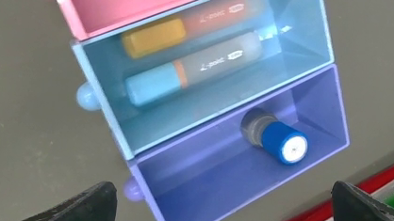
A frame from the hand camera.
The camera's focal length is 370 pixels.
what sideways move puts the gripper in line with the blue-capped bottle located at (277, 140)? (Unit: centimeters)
3.9 centimeters right.

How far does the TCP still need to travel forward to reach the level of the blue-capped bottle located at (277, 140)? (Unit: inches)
4.2 inches.

